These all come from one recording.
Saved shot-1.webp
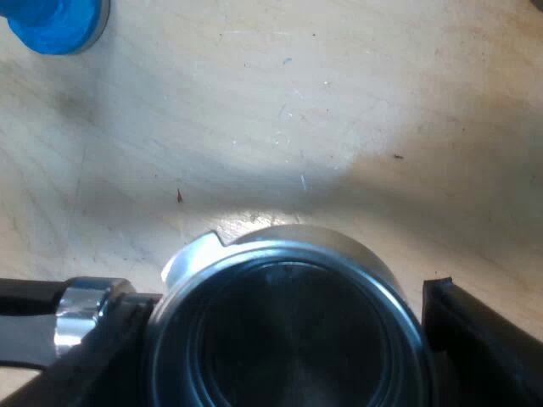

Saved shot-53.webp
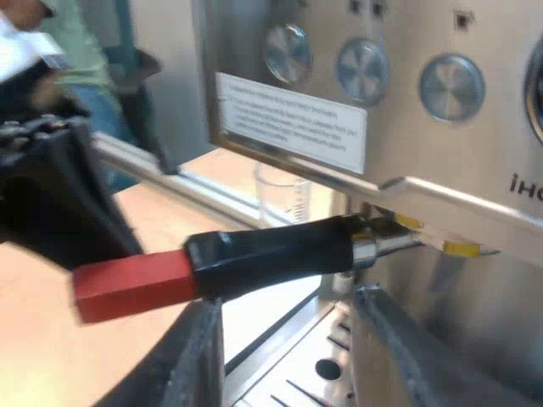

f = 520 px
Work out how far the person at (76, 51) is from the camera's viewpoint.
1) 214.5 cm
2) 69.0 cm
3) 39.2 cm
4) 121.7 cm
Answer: 4) 121.7 cm
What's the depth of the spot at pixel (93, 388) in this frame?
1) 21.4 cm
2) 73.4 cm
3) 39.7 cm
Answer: 3) 39.7 cm
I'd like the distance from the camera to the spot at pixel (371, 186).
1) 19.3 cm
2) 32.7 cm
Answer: 1) 19.3 cm
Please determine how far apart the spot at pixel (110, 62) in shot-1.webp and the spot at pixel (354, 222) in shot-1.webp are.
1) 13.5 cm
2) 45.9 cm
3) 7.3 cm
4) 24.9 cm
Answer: 1) 13.5 cm
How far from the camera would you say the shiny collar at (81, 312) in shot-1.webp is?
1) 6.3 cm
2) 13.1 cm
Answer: 2) 13.1 cm
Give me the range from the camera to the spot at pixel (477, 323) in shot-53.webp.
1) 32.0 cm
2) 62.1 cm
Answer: 1) 32.0 cm
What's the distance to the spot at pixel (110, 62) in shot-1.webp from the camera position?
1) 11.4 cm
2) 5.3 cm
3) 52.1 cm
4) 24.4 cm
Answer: 4) 24.4 cm
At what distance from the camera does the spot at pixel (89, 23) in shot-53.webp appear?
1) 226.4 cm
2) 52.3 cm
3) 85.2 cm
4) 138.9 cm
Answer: 4) 138.9 cm
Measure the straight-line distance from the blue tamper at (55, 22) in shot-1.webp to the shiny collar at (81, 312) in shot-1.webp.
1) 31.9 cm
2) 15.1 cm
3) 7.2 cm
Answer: 2) 15.1 cm
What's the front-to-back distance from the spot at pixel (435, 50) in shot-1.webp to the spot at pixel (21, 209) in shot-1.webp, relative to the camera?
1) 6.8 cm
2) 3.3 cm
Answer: 1) 6.8 cm
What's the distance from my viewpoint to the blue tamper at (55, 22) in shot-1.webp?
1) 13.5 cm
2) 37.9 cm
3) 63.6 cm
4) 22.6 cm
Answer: 4) 22.6 cm
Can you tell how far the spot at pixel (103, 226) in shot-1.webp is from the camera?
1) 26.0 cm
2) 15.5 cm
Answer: 1) 26.0 cm
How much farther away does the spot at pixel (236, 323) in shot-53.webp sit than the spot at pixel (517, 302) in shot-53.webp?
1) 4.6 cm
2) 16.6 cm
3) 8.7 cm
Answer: 3) 8.7 cm
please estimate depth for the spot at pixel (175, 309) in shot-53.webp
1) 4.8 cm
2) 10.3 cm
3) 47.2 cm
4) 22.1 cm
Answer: 3) 47.2 cm
